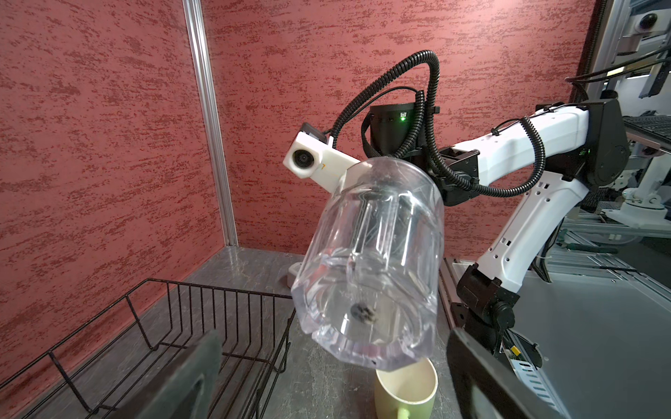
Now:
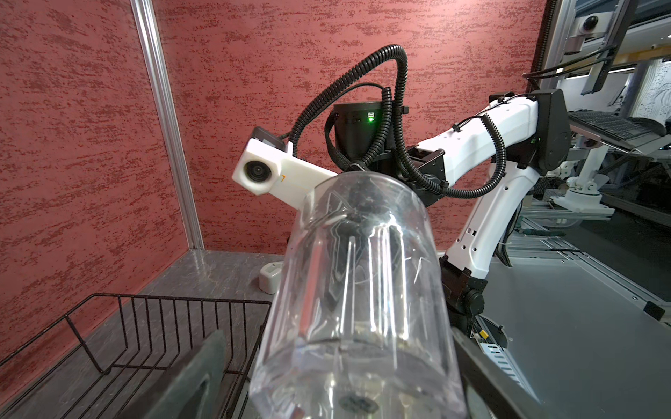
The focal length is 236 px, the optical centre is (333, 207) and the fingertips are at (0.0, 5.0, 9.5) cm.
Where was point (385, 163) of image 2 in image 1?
[418, 160]
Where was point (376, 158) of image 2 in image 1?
[407, 154]
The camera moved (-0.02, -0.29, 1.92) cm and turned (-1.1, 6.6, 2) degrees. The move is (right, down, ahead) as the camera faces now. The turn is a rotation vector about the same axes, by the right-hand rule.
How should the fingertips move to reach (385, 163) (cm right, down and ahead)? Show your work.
In image 1: (418, 160)
Lens distortion: small
Corrected for the turn = (418, 160) rotated by (1.1, -6.6, -2) degrees = (387, 155)
Disparity in y = 155 - 163 = -8 px, too small to triangulate
Estimated depth: about 27.7 cm
Right of the camera: about 6.2 cm
Down from the camera: about -4.8 cm
Offset = (right, down, depth) - fingertips = (6.2, -4.8, 27.7) - (0.0, 5.0, 9.5) = (6.2, -9.8, 18.2) cm
Is that point where the fingertips would close? no
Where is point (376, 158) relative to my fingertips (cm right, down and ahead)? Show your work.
In image 1: (407, 154)
Lens distortion: small
Corrected for the turn = (407, 154) rotated by (1.1, -6.6, -2) degrees = (376, 149)
Disparity in y = 149 - 158 = -9 px, too small to triangulate
Estimated depth: about 26.0 cm
Right of the camera: about 4.8 cm
Down from the camera: about -5.1 cm
Offset = (right, down, depth) - fingertips = (4.8, -5.1, 26.0) - (0.0, 5.0, 9.5) = (4.8, -10.1, 16.5) cm
Is that point where the fingertips would close? no
